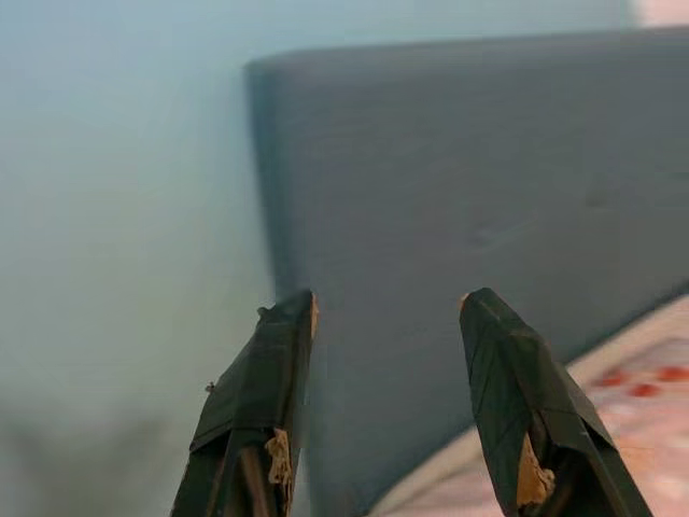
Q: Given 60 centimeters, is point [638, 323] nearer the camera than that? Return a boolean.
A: False
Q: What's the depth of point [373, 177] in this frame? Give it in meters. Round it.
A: Roughly 0.37 meters.
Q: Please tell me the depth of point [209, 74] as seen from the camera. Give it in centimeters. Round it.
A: It's 36 centimeters away.
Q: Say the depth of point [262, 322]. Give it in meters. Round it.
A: It's 0.08 meters away.
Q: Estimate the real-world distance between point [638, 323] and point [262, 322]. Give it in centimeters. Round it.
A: About 84 centimeters, straight-line.
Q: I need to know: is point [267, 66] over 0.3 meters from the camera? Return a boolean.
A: True
